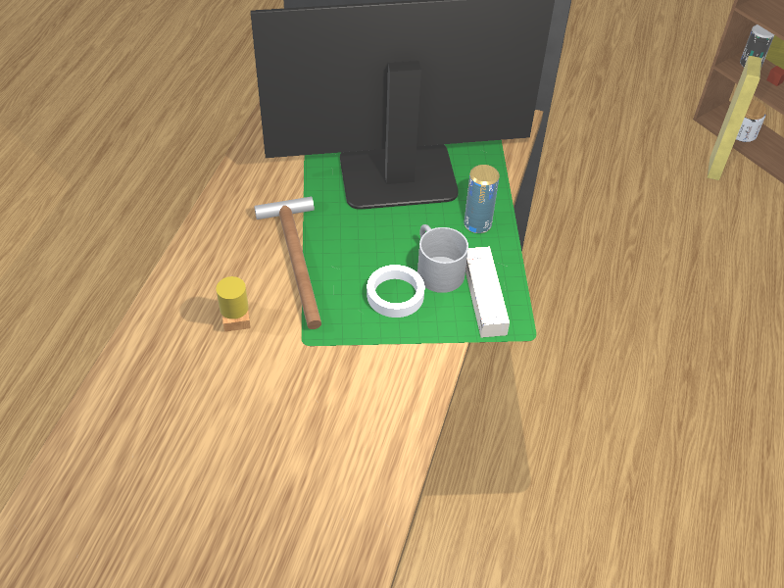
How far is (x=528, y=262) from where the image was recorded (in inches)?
102.97

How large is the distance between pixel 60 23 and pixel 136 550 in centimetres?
241.9

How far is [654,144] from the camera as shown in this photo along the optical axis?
2.940m

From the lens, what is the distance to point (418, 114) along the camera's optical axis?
1.766 metres

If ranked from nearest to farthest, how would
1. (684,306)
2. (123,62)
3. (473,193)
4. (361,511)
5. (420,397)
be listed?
(361,511) < (420,397) < (473,193) < (684,306) < (123,62)

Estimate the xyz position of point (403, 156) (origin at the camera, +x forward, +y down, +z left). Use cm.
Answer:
(180.6, -26.3, -2.1)

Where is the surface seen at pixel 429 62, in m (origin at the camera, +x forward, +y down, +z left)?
(1.678, -0.411, -0.067)

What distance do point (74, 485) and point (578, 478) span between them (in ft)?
3.913

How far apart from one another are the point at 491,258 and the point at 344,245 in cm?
27.5

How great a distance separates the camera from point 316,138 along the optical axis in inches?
69.91

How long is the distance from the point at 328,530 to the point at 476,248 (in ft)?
1.939

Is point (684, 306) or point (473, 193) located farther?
point (684, 306)

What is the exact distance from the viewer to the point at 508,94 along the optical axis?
5.777 feet

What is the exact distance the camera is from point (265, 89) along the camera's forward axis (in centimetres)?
167.2

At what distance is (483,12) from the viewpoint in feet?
5.294

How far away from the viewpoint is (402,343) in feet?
5.327

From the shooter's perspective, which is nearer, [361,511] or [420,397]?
[361,511]
